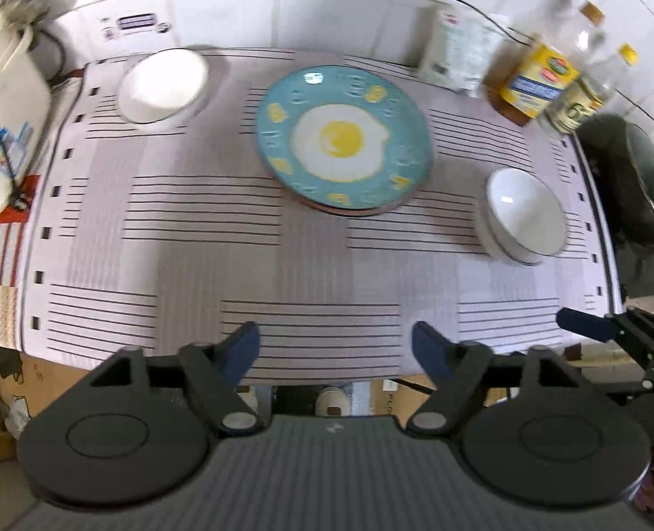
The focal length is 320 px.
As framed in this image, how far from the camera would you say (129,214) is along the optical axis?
1.051ft

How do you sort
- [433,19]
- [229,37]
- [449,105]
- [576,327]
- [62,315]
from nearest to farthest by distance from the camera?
[576,327] < [62,315] < [433,19] < [229,37] < [449,105]

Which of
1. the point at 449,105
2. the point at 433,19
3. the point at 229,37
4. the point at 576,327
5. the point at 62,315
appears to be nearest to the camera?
the point at 576,327

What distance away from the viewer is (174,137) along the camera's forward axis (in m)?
0.348

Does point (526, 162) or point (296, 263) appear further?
point (526, 162)

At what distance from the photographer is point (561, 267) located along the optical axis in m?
0.396

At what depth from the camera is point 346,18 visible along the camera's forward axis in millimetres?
355

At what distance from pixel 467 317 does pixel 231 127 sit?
36.7cm

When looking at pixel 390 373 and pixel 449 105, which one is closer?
pixel 390 373

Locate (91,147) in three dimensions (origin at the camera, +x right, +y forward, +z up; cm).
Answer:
(-31.7, 32.7, 15.5)

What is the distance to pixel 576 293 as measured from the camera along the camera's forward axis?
0.392 meters

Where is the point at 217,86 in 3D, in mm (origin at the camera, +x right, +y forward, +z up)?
(-149, 372, 241)

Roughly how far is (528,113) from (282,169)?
415mm

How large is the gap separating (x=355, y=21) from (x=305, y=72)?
5.13 inches

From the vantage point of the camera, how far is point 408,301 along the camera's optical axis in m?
0.347

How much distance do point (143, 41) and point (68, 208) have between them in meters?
0.275

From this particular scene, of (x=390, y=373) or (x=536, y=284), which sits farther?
(x=536, y=284)

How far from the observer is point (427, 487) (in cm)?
4.3

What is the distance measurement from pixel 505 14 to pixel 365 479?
21.26 inches

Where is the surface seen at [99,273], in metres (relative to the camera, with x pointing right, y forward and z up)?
(-0.257, 0.298, -0.011)

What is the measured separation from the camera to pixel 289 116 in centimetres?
34.8

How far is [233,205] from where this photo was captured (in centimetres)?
34.2

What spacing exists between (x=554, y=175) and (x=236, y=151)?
1.647 feet
